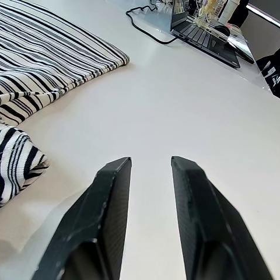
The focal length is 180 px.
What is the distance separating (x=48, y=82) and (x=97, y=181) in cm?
17.0

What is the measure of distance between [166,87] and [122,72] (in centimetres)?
7.4

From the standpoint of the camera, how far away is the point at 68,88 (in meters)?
0.212

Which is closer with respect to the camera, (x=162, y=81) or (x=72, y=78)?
(x=72, y=78)

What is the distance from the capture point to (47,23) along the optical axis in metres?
0.312

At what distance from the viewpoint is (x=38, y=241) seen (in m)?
0.105

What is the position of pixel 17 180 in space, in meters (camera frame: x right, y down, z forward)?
(-0.074, 0.025, 0.112)

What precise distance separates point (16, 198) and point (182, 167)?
0.363 feet

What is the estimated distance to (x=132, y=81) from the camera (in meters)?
0.282

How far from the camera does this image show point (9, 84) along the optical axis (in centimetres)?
16.8

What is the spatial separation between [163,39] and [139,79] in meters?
0.256

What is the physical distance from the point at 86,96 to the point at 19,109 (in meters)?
0.075

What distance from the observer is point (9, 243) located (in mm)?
100

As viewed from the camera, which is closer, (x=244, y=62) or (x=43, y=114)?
(x=43, y=114)

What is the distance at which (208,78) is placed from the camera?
399 mm

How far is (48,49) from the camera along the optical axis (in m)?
0.263

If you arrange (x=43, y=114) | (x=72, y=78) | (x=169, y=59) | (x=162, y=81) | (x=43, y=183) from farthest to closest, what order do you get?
(x=169, y=59) > (x=162, y=81) > (x=72, y=78) > (x=43, y=114) > (x=43, y=183)

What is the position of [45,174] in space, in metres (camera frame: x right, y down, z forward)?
(-0.070, 0.026, 0.137)

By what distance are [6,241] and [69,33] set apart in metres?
0.315

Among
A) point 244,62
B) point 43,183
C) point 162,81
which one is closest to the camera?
point 43,183

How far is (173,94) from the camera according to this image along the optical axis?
0.294 meters

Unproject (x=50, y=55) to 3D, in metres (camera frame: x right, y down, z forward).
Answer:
(-0.119, -0.113, 0.254)

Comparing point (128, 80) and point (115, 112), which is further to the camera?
point (128, 80)
